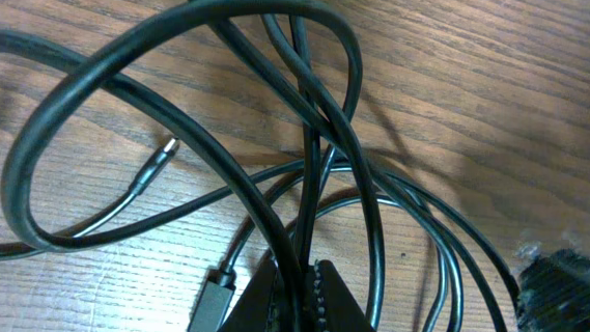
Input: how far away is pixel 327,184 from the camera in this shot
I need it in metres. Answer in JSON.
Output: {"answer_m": 0.174}
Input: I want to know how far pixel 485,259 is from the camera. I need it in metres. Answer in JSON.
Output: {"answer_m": 0.193}
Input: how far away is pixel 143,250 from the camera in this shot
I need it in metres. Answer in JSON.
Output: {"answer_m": 0.162}
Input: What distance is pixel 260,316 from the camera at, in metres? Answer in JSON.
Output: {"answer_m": 0.065}
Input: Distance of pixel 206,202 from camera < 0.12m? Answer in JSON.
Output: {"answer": false}
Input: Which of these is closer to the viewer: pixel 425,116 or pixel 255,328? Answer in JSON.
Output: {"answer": "pixel 255,328"}
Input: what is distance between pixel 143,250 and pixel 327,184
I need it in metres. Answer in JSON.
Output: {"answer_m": 0.095}
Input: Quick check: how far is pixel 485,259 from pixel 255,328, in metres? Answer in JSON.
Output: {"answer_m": 0.179}
